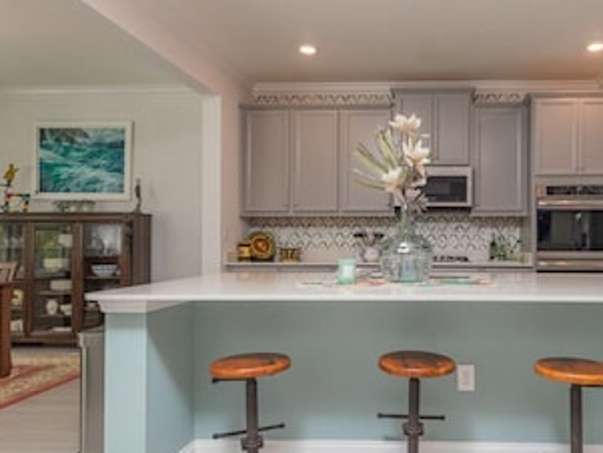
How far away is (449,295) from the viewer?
1820mm

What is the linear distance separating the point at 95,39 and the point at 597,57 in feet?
13.1

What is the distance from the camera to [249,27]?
3.82 metres

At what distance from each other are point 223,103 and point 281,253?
1.46 m

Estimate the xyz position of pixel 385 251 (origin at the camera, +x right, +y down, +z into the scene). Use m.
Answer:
(0.40, 0.11, 2.34)

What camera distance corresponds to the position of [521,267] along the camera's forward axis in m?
4.24

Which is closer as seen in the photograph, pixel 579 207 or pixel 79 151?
pixel 579 207

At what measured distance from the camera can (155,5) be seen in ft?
11.5

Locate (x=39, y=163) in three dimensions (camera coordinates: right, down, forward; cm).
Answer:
(-257, -64, 600)

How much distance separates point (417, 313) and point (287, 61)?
2.91 m

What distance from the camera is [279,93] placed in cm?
525

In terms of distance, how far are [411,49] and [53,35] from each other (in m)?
2.72

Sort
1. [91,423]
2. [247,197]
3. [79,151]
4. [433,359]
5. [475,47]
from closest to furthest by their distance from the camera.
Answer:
[433,359] < [91,423] < [475,47] < [247,197] < [79,151]

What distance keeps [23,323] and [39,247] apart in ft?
2.41

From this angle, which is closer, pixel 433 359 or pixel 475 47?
pixel 433 359

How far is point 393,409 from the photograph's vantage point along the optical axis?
237 centimetres

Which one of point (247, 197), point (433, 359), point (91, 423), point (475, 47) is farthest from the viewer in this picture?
point (247, 197)

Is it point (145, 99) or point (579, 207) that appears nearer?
point (579, 207)

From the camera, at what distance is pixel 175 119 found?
5739mm

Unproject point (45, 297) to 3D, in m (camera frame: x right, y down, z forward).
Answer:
(-2.34, 0.68, 5.56)

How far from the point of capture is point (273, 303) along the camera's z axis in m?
2.46

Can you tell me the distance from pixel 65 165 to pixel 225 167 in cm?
218

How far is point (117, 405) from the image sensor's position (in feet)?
7.24
